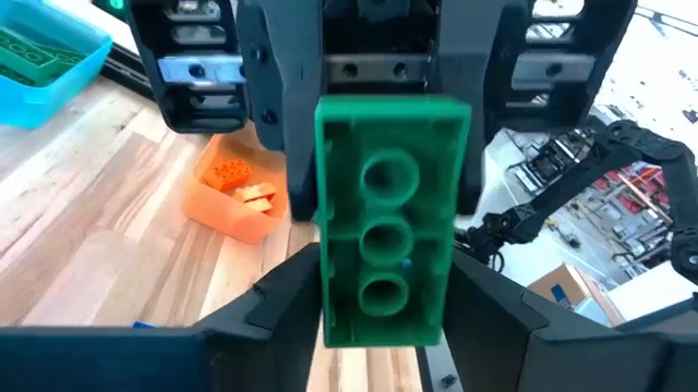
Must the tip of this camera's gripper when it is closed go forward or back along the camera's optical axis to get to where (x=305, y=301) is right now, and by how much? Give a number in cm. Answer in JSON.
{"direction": "back", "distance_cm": 3.3}

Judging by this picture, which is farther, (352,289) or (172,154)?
(172,154)

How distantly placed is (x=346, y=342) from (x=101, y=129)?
50.7cm

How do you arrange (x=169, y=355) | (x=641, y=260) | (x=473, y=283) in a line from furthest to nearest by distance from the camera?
(x=641, y=260) > (x=473, y=283) > (x=169, y=355)

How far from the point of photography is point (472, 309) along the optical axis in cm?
7.8

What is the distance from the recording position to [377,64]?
11.5cm

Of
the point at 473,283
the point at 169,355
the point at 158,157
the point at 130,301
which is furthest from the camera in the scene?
the point at 158,157

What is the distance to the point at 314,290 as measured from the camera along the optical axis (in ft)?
0.277

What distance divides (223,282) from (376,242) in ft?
1.210

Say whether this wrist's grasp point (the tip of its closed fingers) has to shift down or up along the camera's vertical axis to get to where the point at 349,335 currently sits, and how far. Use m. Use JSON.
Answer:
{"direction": "down", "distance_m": 0.020}

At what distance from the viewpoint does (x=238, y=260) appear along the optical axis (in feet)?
1.479

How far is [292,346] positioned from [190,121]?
11.3 cm

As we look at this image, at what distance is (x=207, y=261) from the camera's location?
424mm

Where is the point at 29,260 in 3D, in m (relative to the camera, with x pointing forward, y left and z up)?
(0.317, 0.291, -0.056)

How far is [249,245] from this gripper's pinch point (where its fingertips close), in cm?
40.0

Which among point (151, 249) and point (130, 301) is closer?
point (130, 301)

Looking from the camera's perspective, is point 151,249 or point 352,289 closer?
point 352,289

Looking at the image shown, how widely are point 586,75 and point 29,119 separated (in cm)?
52.1

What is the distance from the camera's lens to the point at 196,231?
0.443 meters

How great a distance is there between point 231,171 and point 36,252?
0.801 feet

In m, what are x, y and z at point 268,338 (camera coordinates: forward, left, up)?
(0.055, 0.013, -0.022)

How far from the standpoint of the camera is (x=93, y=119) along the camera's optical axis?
0.465m

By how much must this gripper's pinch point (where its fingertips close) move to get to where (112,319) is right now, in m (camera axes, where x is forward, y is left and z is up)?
(0.214, 0.231, -0.093)

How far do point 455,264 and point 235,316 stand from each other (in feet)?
0.178

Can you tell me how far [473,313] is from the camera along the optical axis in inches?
3.07

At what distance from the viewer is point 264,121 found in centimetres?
13.2

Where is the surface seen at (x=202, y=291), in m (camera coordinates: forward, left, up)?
(0.394, 0.167, -0.103)
